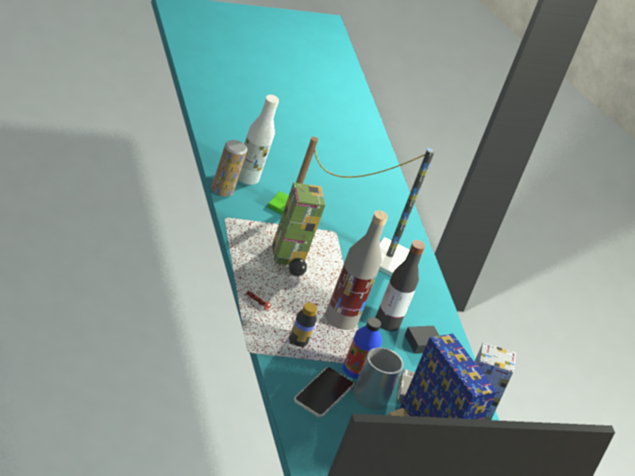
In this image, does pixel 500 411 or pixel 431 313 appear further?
pixel 500 411

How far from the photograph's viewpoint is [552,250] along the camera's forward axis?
669.6 cm

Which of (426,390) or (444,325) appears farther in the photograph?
(444,325)

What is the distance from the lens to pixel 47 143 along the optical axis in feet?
20.951

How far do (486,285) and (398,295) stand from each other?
185.5 cm

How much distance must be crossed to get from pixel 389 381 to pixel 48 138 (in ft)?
7.496

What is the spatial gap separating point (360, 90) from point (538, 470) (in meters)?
1.575

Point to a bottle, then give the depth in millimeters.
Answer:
(362, 347), 4484 millimeters

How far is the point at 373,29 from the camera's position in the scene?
7.424 meters

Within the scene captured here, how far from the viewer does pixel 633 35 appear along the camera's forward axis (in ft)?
23.772

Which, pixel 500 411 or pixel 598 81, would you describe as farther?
pixel 598 81

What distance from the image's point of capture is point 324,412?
441.3 cm

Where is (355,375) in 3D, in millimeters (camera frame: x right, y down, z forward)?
(83, 296, 4530)

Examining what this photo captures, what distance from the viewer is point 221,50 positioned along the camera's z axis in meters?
5.379

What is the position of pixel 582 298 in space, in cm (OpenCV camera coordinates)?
(82.1, 18.8, 654.1)

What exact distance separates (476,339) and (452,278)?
0.196 meters

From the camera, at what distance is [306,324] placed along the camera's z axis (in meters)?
4.526

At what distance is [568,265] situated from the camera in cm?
665.8
